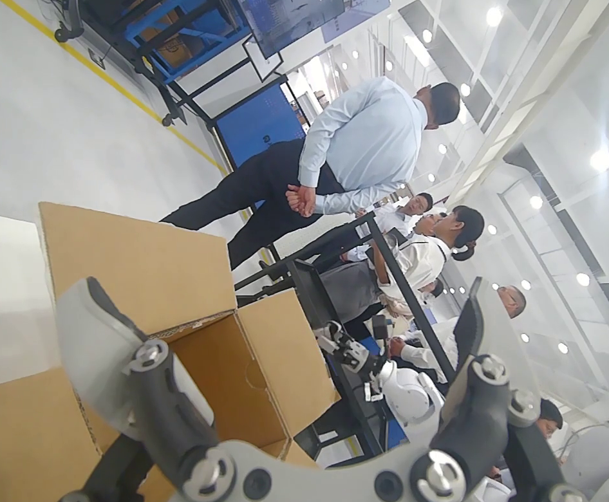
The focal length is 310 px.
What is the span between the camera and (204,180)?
286.2cm

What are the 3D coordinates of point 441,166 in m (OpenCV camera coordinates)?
(2.880, -1.789, 6.386)

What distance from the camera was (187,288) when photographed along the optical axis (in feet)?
1.224

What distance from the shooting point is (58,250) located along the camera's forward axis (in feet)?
0.754

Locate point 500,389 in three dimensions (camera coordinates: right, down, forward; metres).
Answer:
(0.049, 0.034, 0.071)

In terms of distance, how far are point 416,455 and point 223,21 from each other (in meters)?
3.330

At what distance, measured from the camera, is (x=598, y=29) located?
11.875ft

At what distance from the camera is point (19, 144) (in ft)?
4.003

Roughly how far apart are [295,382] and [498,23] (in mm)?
5882

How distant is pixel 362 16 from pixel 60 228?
4056mm

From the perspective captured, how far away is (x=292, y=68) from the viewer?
3545 millimetres

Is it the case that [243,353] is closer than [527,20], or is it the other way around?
[243,353]

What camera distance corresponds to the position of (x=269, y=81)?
354.3 cm

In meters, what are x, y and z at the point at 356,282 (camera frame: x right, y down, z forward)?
(0.254, 0.151, 1.484)

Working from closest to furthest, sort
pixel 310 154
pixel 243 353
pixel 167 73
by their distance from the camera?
1. pixel 243 353
2. pixel 310 154
3. pixel 167 73

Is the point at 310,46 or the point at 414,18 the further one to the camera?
the point at 414,18

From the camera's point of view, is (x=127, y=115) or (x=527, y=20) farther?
(x=527, y=20)

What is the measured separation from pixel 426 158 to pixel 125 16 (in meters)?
5.762

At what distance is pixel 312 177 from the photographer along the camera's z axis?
4.523ft

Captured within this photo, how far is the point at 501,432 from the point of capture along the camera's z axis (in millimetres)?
63

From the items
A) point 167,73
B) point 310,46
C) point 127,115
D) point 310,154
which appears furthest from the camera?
point 310,46

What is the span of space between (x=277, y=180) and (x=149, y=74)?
1.948m

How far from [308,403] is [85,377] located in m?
0.518
